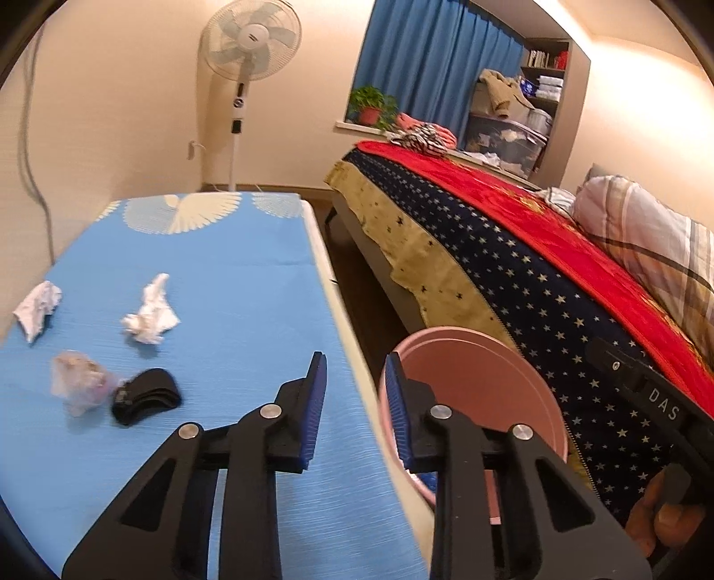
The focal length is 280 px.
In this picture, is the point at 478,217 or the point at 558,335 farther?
the point at 478,217

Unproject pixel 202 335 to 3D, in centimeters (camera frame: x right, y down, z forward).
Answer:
(-15.2, 4.2, 23.7)

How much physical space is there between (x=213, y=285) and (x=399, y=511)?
11.69 inches

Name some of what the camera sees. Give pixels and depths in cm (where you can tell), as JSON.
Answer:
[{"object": "clear wrapper", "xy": [77, 383]}, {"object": "standing fan", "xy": [250, 35]}, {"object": "bin", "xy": [472, 357], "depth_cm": 34.8}, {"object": "white tissue", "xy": [151, 312], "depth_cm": 20.6}, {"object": "blue mat", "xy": [232, 277], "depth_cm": 31.8}]

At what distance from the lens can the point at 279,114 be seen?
1.206m

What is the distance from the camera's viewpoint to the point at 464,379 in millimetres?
359

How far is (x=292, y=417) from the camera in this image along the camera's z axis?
77 millimetres

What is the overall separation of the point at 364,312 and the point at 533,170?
2242 millimetres

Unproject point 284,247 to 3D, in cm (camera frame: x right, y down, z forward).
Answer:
(-10.7, -6.5, 38.9)

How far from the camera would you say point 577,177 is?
1883mm

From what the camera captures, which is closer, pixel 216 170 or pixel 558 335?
pixel 558 335

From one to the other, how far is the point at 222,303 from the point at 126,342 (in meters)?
0.120

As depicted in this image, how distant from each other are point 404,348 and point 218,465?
0.246 meters

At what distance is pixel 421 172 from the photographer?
0.591 m

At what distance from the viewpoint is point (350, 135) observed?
4.671ft

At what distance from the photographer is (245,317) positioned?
26.9cm

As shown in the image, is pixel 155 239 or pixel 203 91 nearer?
pixel 155 239

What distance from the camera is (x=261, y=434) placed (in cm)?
6.7
